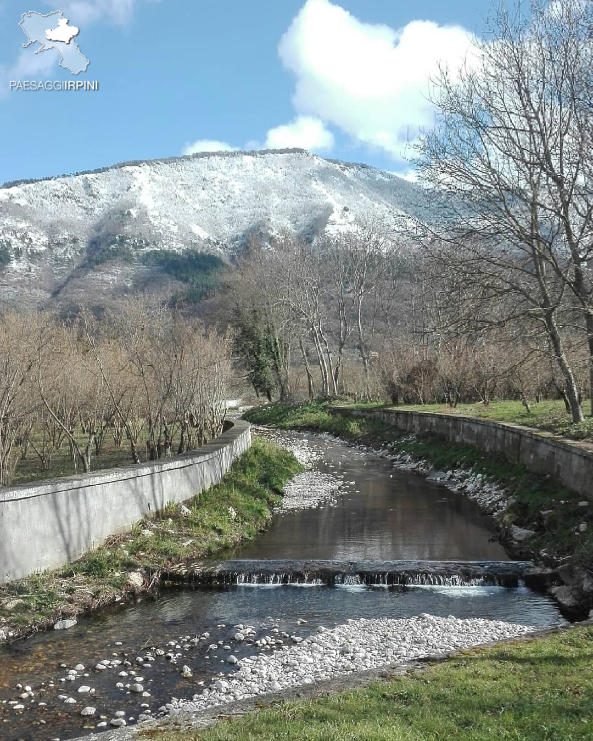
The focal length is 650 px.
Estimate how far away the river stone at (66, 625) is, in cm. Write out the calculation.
Edges: (53, 626), (77, 623)
True size ≈ 32.1 cm
Size in pixels = sqrt((77 - 53)^2 + (626 - 623)^2) = 24 px
Distance from the camera = focal length * true size / size in pixels = 650 * 32.1 / 24 = 869.4 cm
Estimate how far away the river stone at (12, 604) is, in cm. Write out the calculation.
Edges: (1, 606), (22, 602)
True size ≈ 29.1 cm
Size in pixels = sqrt((22 - 1)^2 + (606 - 602)^2) = 21 px
Distance from the camera = focal length * true size / size in pixels = 650 * 29.1 / 21 = 900.7 cm
